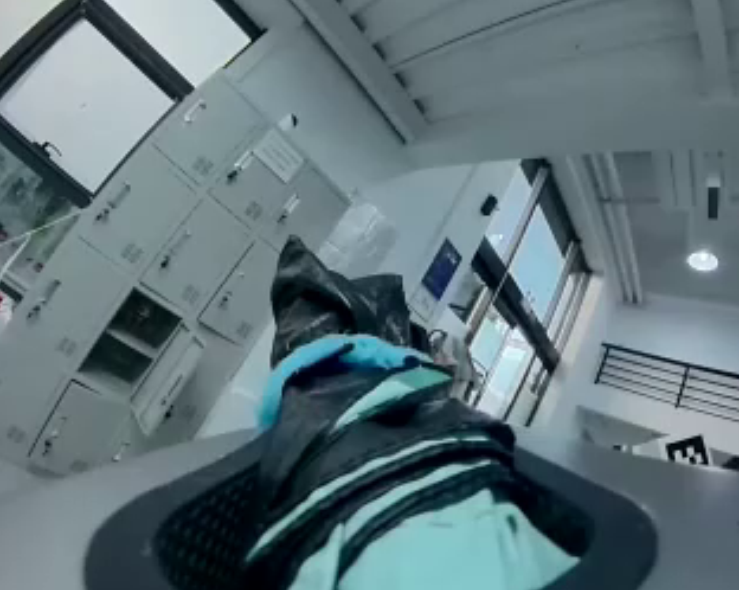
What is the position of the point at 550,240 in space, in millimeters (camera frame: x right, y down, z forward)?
(2689, -772, 4953)

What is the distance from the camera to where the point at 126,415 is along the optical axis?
1.297 meters

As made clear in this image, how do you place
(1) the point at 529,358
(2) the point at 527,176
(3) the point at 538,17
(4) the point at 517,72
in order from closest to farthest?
(3) the point at 538,17
(4) the point at 517,72
(2) the point at 527,176
(1) the point at 529,358

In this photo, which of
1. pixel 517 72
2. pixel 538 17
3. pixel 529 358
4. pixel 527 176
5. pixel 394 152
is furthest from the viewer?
pixel 529 358

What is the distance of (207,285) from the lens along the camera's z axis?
56.39 inches

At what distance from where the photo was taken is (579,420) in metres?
6.175

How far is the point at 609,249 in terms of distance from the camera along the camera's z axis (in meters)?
5.509

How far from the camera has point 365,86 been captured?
2155mm

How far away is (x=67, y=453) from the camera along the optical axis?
115.6cm

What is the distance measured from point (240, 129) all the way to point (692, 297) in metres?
7.854

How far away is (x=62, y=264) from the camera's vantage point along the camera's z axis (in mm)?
1068

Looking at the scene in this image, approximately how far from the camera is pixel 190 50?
1.734m

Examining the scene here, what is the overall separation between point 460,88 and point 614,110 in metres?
0.942

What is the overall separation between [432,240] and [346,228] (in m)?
1.194

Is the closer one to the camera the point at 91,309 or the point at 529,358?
the point at 91,309

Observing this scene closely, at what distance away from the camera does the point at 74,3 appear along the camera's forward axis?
1199 millimetres

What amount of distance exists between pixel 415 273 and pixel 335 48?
1.729 meters

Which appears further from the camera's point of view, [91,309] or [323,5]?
[323,5]

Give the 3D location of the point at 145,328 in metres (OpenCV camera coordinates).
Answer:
(-1.046, 0.172, 1.520)

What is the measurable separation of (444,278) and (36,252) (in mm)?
2851

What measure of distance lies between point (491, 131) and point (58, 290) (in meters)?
2.279

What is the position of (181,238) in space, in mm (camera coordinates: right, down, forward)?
(-760, -220, 1327)

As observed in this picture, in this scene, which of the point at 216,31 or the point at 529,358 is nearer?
the point at 216,31
